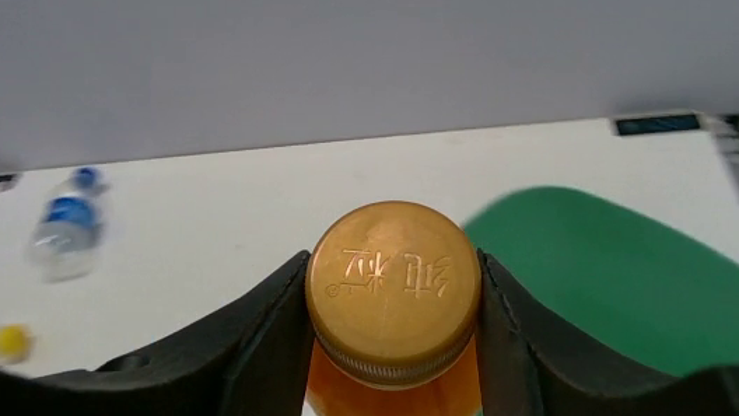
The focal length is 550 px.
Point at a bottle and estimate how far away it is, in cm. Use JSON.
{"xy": [393, 280], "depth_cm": 11.9}
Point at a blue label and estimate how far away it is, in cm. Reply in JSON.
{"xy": [73, 210], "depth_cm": 68.5}
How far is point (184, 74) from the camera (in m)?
0.683
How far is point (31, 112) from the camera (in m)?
0.739
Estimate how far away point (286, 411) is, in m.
0.110
